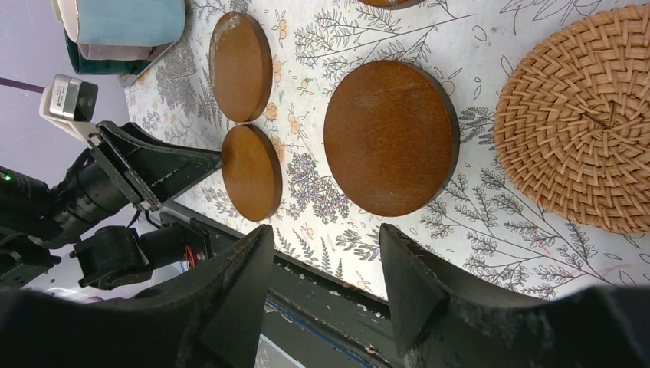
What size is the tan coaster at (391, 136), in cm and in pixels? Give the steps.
Physical size ≈ 10.5 cm
Edge pixels: (391, 61), (391, 215)
Size in the image = 215 - 61 = 154 px
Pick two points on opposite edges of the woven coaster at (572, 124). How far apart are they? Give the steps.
Physical size ≈ 9.3 cm
Edge pixels: (572, 24), (572, 220)
Size in the image = 220 - 24 = 196 px
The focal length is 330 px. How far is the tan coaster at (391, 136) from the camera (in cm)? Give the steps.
Distance from the camera = focal length × physical size / size in the image = 330 × 10.5 / 154 = 22.5 cm
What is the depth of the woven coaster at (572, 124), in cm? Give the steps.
Distance from the camera = focal length × physical size / size in the image = 330 × 9.3 / 196 = 15.7 cm
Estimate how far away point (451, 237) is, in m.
0.222
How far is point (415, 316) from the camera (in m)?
0.091
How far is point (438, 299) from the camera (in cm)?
7.1
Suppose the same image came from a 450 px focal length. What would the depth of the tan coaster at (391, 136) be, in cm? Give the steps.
Distance from the camera = focal length × physical size / size in the image = 450 × 10.5 / 154 = 30.7 cm
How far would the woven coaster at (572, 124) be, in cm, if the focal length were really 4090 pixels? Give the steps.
Distance from the camera = focal length × physical size / size in the image = 4090 × 9.3 / 196 = 194.1 cm
